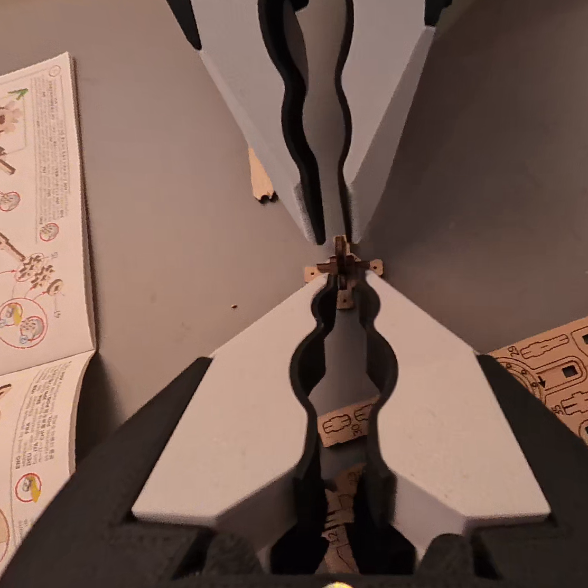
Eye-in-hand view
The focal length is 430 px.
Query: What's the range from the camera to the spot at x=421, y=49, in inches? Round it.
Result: It's about 4 in away.
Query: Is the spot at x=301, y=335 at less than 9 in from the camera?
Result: yes
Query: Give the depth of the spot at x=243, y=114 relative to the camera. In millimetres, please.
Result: That's 130 mm.
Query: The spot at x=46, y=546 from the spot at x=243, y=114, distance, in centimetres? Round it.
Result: Just about 11 cm.
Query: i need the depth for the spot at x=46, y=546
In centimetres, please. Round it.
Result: Approximately 6 cm.
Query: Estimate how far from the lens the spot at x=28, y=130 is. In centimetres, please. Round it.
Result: Depth: 22 cm.
